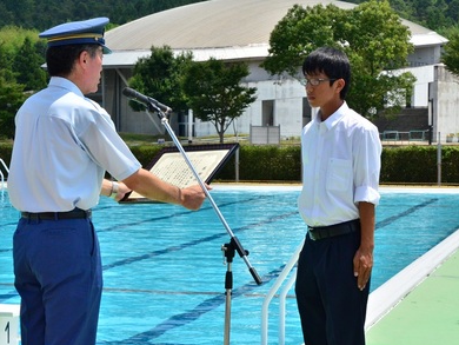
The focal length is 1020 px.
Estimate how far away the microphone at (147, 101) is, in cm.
477.3
